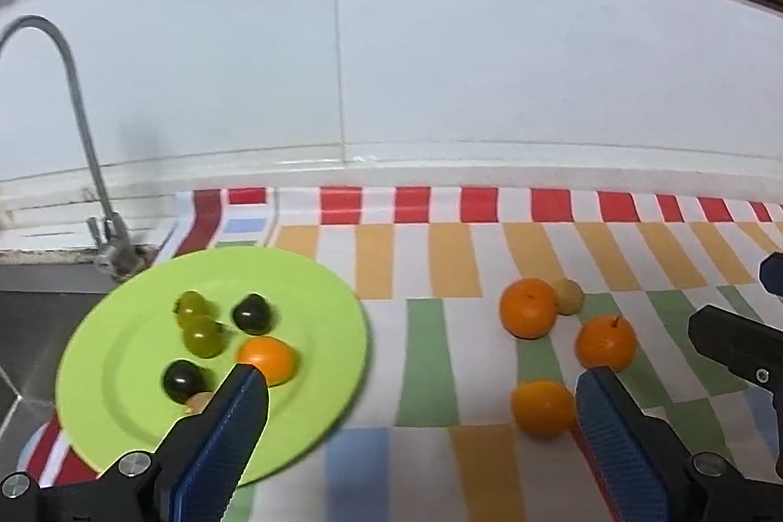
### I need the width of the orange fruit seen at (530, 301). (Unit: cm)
3.9

